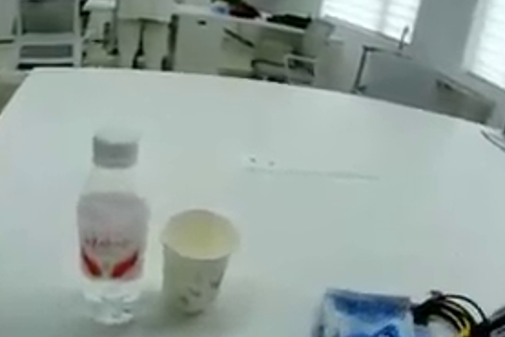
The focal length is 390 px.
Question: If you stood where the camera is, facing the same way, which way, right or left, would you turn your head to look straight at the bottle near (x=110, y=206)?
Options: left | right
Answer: left

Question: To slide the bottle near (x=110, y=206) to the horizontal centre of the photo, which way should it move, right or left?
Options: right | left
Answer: right

